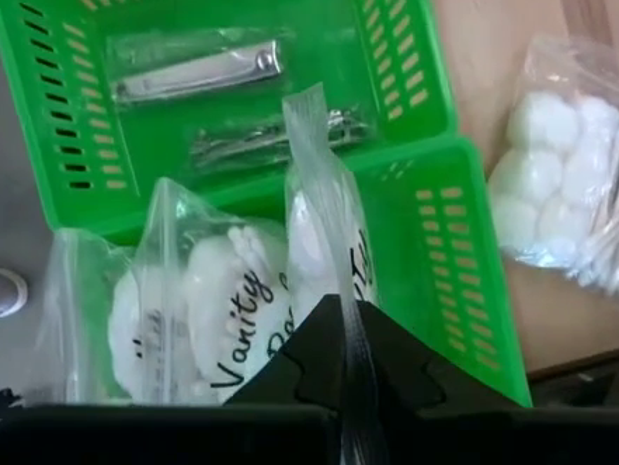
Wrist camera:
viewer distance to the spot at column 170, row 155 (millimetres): 213
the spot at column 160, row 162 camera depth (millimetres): 213
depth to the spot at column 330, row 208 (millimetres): 121
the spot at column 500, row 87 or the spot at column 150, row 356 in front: spot at column 150, row 356
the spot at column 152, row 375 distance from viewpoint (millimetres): 146
